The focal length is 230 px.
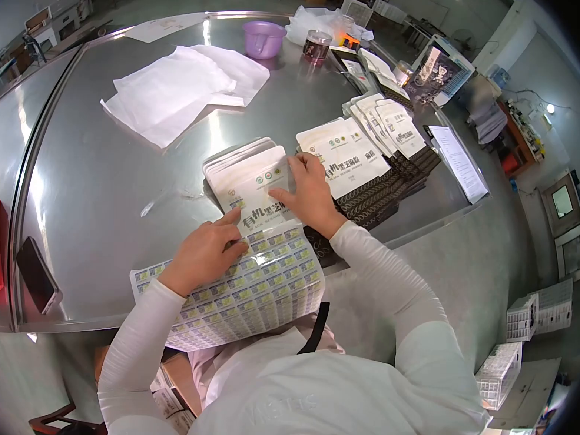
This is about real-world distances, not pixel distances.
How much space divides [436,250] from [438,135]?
3.196ft

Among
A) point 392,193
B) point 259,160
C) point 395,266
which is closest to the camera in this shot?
point 395,266

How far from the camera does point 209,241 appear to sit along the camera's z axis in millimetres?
280

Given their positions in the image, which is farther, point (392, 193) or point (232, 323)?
point (392, 193)

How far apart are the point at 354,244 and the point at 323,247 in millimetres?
62

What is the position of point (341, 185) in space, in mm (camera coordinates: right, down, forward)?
(103, -63, 447)

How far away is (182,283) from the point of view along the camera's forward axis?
245 mm

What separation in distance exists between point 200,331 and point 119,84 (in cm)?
69.4

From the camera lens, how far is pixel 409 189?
505 mm

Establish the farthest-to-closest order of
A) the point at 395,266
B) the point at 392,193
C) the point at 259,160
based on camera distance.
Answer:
the point at 392,193
the point at 259,160
the point at 395,266

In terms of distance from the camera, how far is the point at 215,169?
36.1 centimetres

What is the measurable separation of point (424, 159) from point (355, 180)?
0.254 m

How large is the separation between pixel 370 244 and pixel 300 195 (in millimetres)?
131

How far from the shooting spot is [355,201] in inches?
17.16

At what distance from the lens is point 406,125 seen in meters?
0.567

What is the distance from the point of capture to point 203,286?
302 millimetres

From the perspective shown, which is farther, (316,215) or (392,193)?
(392,193)

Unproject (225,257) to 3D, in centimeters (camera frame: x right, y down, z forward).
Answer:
(-8.5, 5.4, 29.4)

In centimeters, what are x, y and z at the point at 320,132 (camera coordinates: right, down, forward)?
(6.8, -18.3, 46.7)

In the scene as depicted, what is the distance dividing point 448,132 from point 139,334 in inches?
43.26

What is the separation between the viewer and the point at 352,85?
25.57 inches

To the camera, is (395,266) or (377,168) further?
(377,168)

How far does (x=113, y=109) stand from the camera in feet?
1.344
